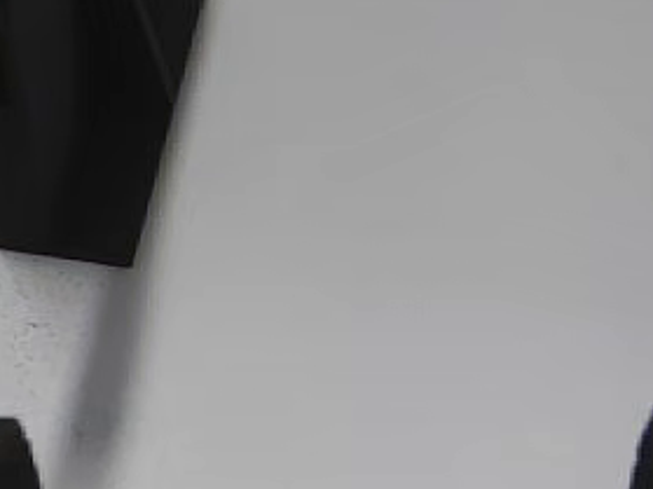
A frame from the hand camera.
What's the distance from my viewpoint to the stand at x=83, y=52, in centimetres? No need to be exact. about 41 cm
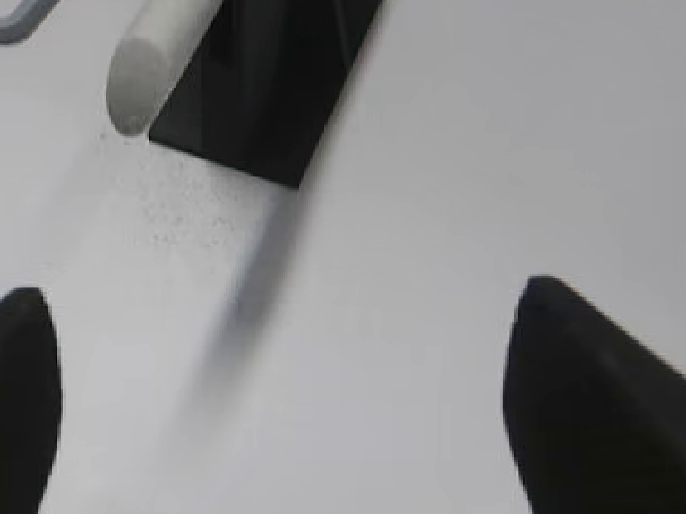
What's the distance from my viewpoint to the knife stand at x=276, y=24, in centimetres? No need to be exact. about 38 cm
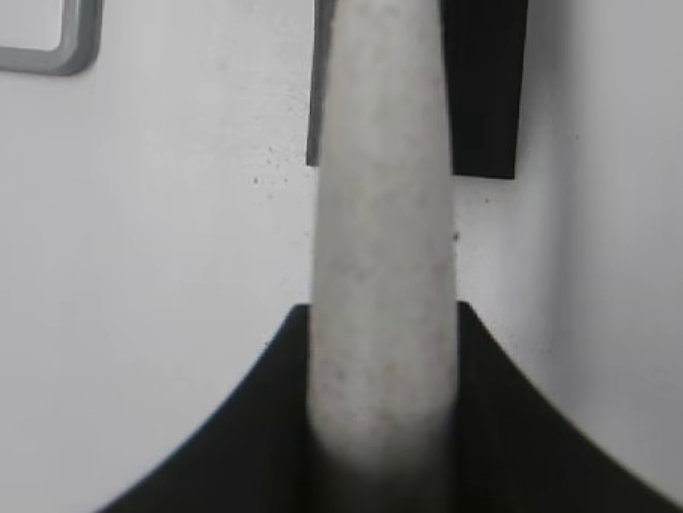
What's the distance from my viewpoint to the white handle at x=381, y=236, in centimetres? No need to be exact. about 8 cm
